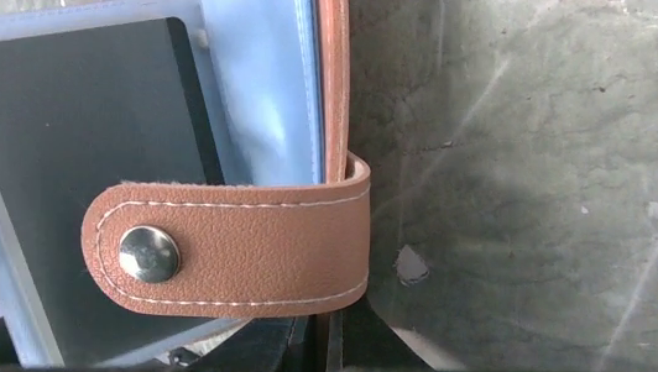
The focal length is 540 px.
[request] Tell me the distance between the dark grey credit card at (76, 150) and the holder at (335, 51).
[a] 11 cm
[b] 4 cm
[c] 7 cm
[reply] [c]
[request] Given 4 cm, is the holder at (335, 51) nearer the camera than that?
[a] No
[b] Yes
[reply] [a]
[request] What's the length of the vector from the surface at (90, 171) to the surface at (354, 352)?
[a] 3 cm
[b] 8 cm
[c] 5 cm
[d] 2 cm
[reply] [b]
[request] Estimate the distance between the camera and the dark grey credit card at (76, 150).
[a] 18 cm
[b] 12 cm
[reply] [b]
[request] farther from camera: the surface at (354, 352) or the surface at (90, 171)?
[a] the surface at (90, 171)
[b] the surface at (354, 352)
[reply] [a]
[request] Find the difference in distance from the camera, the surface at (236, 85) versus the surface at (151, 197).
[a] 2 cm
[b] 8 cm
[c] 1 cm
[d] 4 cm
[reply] [d]
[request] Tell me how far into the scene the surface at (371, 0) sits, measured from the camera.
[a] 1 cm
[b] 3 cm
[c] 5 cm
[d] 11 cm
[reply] [d]
